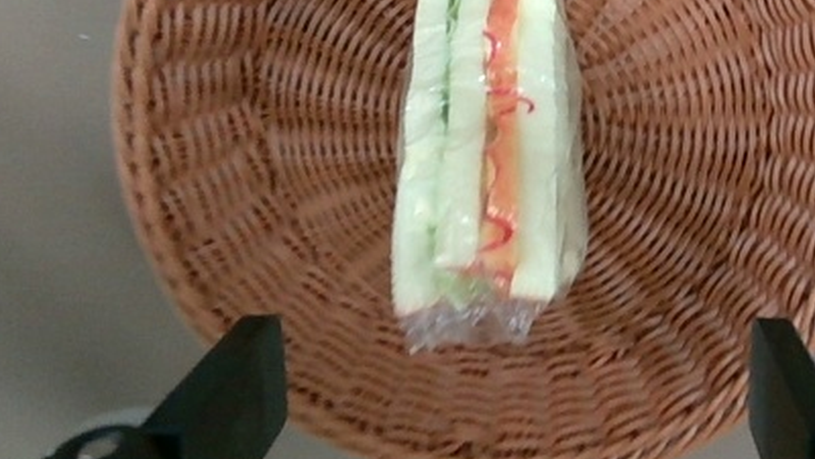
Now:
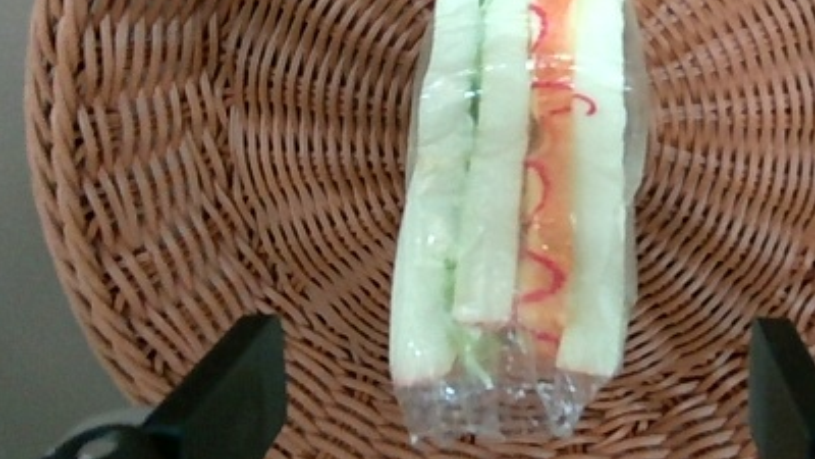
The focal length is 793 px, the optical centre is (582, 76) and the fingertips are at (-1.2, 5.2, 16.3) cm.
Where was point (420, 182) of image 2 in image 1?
[407, 172]
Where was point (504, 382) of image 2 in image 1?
[472, 308]
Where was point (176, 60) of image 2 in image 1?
[222, 91]
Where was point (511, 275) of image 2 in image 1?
[473, 233]
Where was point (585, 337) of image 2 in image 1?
[529, 273]
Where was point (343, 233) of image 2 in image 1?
[366, 217]
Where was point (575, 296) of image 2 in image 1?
[520, 244]
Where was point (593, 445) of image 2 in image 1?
[581, 372]
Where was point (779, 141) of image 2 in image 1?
[706, 116]
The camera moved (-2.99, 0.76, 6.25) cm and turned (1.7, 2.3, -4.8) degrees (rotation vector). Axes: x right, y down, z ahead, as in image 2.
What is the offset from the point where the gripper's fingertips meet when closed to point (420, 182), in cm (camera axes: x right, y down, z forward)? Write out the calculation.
Same point in image 1: (407, 172)
Lens distortion: small
Corrected for the turn = (407, 172) rotated by (-1.7, -2.3, 4.8) degrees = (364, 180)
Parallax in x = 364 − 420 = -56 px
Pixels from centre = 364 − 582 = -218 px
Depth = (focal length × move right − pixels from centre × move ahead) / parallax = (793 × (-2.99) − (-218) × 6.25) / (-56) = (-2371.07 − (-1362.5)) / (-56) = -1008.57 / (-56) = 18.0 cm
Right of the camera = (x − centre x) × depth / focal length = (420 − 582) × 18.0 / 793 = -3.7 cm
Down from the camera = (y − centre y) × depth / focal length = (182 − 76) × 18.0 / 793 = 2.4 cm
From the fingertips = (right, down, depth) − fingertips = (-3.7, 2.4, 18.0) − (-1.2, 5.2, 16.3) = (-2.5, -2.8, 1.7) cm
Is that point where the fingertips would close? no
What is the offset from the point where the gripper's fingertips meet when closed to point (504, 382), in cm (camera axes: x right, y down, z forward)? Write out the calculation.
Same point in image 1: (472, 308)
Lens distortion: small
Corrected for the turn = (472, 308) rotated by (-1.7, -2.3, 4.8) degrees = (418, 324)
Parallax in x = 418 − 504 = -86 px
Pixels from centre = 418 − 582 = -164 px
Depth = (focal length × move right − pixels from centre × move ahead) / parallax = (793 × (-2.99) − (-164) × 6.25) / (-86) = (-2371.07 − (-1025)) / (-86) = -1346.07 / (-86) = 15.7 cm
Right of the camera = (x − centre x) × depth / focal length = (504 − 582) × 15.7 / 793 = -1.5 cm
Down from the camera = (y − centre y) × depth / focal length = (382 − 76) × 15.7 / 793 = 6.1 cm
From the fingertips = (right, down, depth) − fingertips = (-1.5, 6.1, 15.7) − (-1.2, 5.2, 16.3) = (-0.3, 0.9, -0.6) cm
Is that point where the fingertips would close? yes
